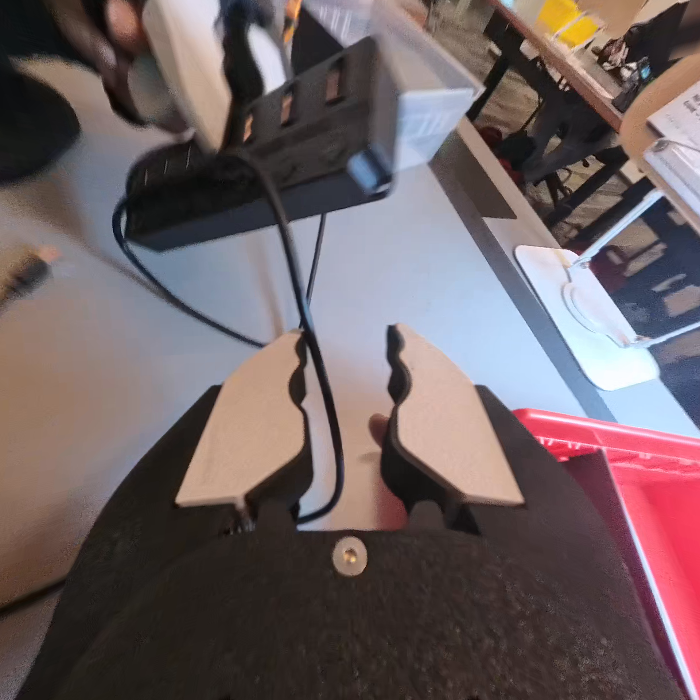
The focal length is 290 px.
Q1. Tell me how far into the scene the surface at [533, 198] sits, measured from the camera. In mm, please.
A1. 2314 mm

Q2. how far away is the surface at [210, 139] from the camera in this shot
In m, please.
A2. 0.128 m

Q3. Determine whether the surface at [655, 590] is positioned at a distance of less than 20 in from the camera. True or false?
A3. true

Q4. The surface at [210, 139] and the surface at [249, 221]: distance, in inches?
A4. 1.4 in

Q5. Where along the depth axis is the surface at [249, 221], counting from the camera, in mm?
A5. 138 mm

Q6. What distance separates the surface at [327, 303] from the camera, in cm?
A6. 26.8 cm

